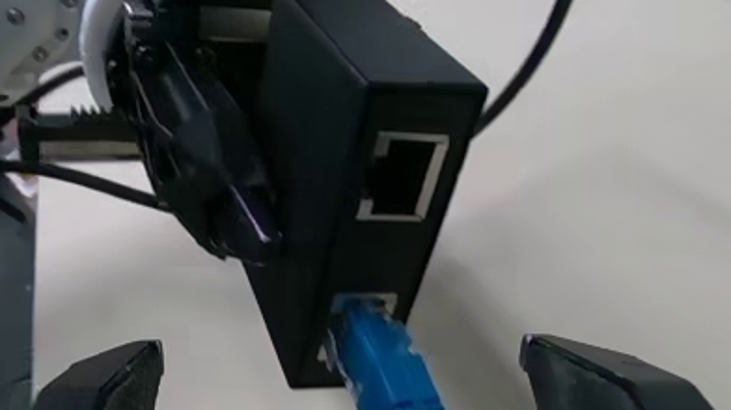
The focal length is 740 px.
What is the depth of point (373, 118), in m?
0.113
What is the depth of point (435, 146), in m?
0.117
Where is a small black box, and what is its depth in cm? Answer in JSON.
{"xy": [366, 109], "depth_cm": 11.2}
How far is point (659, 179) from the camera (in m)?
0.287
